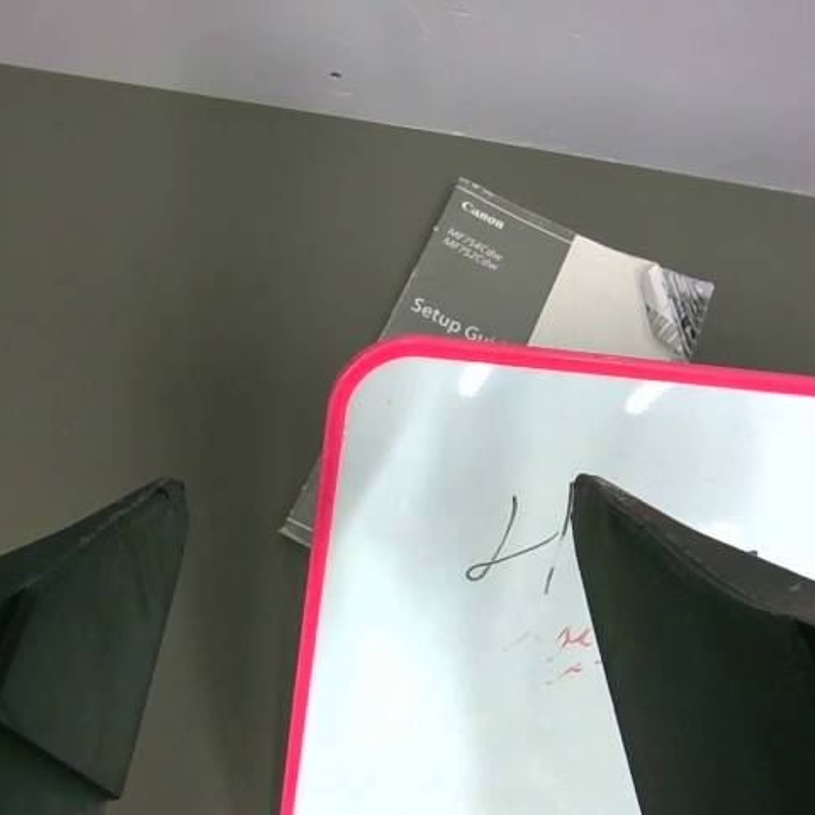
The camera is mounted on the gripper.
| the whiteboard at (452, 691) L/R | right |
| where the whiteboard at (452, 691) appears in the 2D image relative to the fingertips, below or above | below |
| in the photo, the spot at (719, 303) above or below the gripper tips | above |
